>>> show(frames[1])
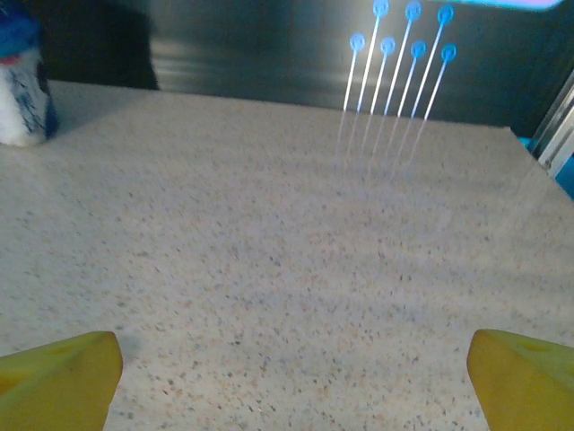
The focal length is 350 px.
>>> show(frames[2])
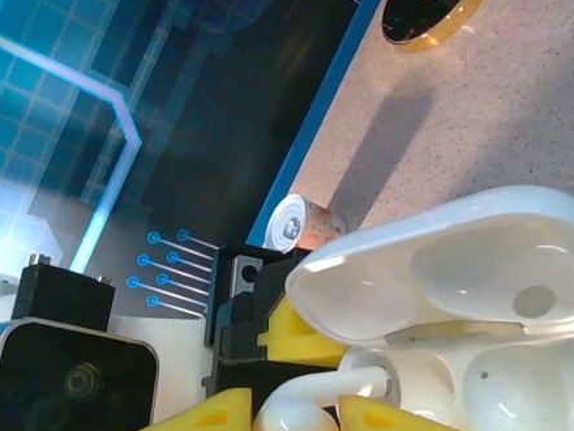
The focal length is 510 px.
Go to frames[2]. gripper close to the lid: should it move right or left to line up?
right

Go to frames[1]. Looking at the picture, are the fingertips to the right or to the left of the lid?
right

